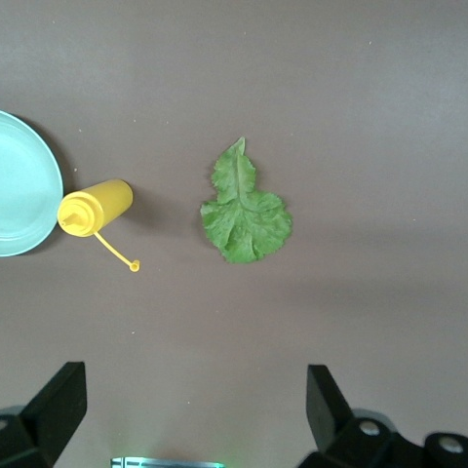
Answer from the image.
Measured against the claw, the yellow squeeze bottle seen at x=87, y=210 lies left.
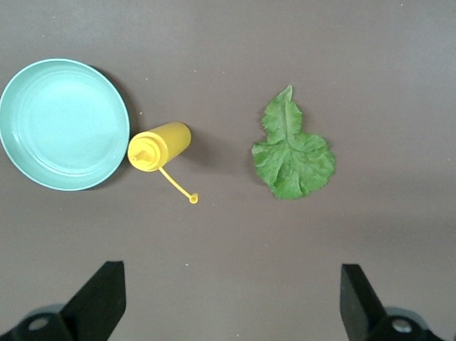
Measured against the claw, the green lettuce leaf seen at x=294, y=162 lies right.
